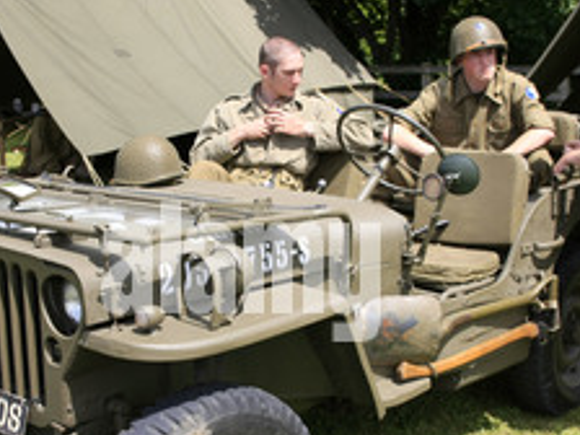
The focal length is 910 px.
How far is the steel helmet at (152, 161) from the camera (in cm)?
400.8
